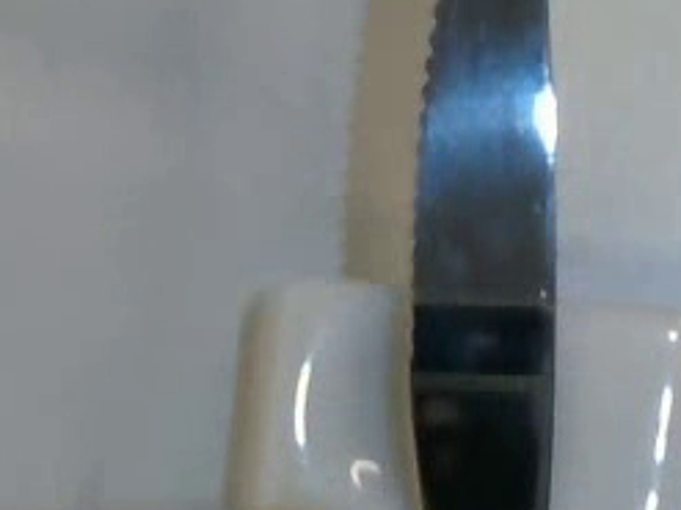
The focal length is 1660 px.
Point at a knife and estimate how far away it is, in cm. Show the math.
Location: (481, 255)
Opposite edges: (412, 278), (555, 278)
Size in pixels = 555 - 412 = 143 px
True size ≈ 1.3 cm
Distance from the camera = focal length * true size / size in pixels = 1660 * 1.3 / 143 = 15.1 cm
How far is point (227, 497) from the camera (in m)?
0.222
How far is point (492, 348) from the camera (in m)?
0.160
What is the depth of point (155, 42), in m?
0.224
